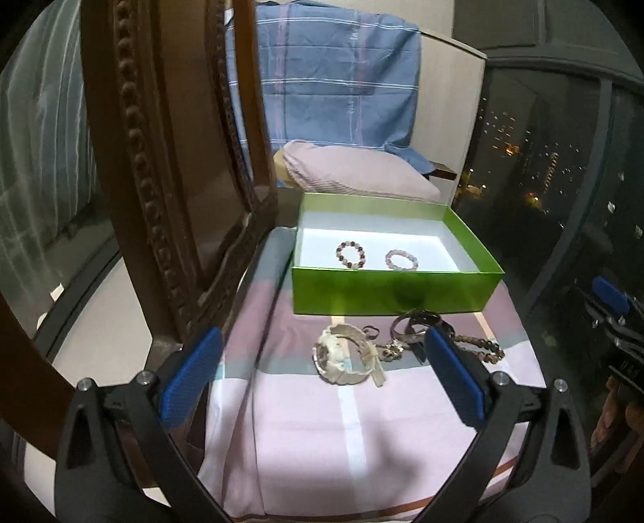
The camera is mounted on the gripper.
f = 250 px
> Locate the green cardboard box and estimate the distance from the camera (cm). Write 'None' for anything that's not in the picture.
(394, 291), 27 cm
